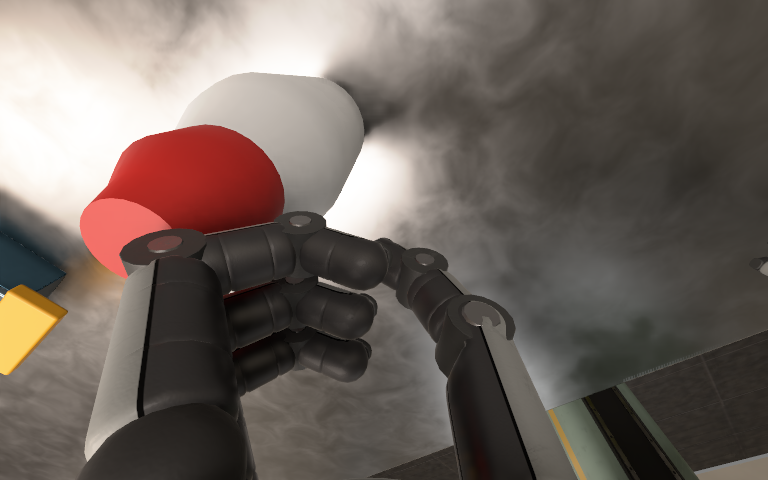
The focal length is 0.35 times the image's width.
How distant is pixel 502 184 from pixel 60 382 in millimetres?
739

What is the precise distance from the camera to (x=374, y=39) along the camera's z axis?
0.238 meters

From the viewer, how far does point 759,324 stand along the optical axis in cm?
37.1

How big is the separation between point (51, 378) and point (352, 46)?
686mm

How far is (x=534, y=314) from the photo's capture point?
375 millimetres

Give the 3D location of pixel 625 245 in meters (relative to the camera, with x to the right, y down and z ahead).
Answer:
(0.270, 0.006, 0.323)

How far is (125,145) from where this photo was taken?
28.6cm

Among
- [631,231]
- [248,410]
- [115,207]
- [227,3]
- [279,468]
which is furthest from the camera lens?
[279,468]

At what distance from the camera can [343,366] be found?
10.3 centimetres

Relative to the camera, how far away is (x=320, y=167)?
0.143 meters

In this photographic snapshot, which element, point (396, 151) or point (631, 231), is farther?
point (631, 231)

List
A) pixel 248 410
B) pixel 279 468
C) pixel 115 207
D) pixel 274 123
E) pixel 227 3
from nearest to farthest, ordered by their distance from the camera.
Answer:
pixel 115 207 < pixel 274 123 < pixel 227 3 < pixel 248 410 < pixel 279 468

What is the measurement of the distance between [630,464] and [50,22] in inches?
42.22

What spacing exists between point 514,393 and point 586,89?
0.944ft

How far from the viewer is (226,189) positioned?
92 mm

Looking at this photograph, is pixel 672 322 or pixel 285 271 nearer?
pixel 285 271

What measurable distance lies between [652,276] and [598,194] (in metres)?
0.141

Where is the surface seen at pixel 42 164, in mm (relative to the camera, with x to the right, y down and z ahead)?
(-353, -78, 298)

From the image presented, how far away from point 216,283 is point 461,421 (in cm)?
6.6

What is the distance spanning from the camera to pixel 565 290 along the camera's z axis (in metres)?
0.355

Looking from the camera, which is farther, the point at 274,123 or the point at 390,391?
the point at 390,391

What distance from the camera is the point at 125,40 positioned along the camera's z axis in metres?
0.244

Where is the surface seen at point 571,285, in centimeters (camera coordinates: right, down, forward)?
(22.8, 5.5, 35.1)
